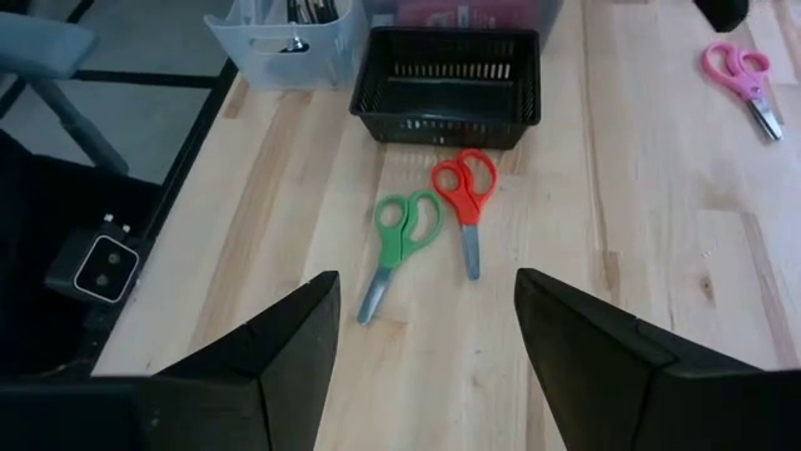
Q: As viewed from the wrist camera, by how much is the black basket @ [447, 69] above or below the gripper's line? Tell me briefly.
A: Around 5.5 cm up, I think.
Q: Should the hand be moved left or right to match up with the black basket @ [447, 69]? Tell me briefly.
A: Right, I think.
